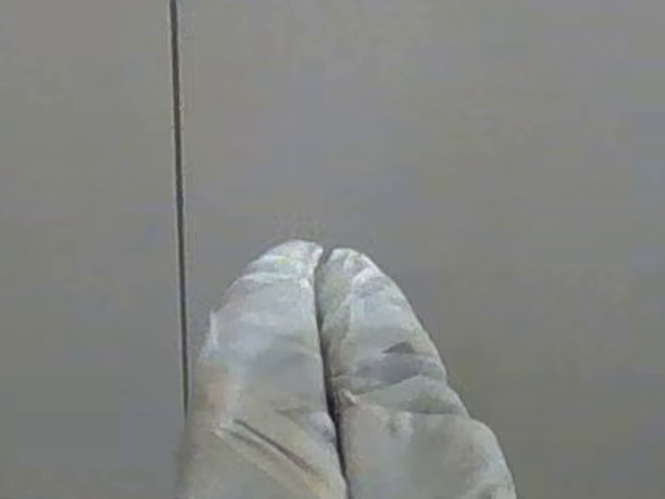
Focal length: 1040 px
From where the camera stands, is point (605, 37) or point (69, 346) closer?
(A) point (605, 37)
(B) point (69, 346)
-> (A)
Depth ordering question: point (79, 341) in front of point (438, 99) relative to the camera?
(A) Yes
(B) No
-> (B)
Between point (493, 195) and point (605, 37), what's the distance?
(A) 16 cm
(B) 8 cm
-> (A)
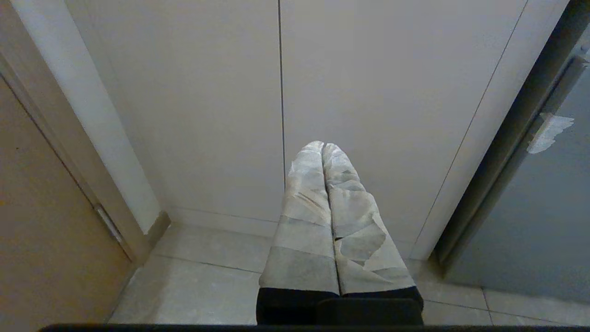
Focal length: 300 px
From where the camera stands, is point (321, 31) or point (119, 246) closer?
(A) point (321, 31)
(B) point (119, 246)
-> (A)
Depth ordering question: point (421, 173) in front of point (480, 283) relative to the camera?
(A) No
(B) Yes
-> (B)
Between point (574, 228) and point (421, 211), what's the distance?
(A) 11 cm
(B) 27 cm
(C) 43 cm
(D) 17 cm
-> (C)
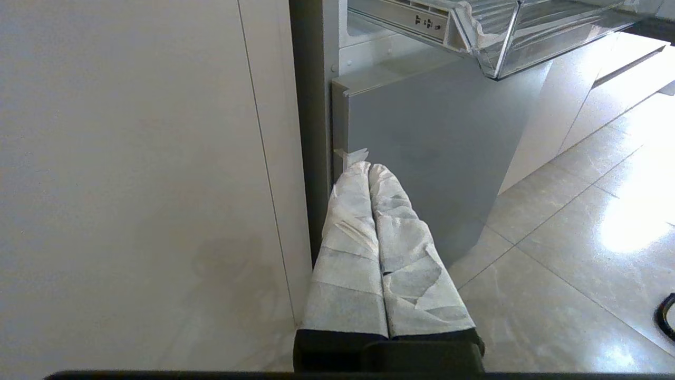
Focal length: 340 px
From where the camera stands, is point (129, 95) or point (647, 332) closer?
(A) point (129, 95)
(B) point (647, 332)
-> (A)
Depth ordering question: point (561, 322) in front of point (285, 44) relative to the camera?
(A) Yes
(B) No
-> (B)
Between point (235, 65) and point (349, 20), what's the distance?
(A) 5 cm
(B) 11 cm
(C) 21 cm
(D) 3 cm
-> (C)
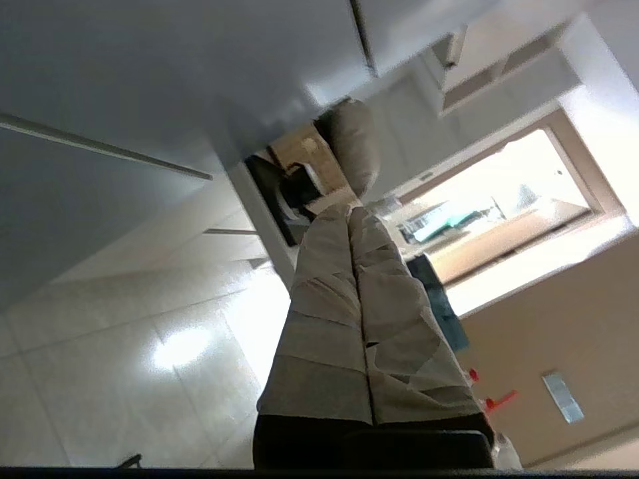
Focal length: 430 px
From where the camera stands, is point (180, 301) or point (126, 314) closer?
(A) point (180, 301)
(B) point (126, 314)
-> (B)
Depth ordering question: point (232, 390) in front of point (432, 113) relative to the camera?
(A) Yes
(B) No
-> (A)
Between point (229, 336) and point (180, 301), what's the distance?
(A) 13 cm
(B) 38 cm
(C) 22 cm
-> (B)
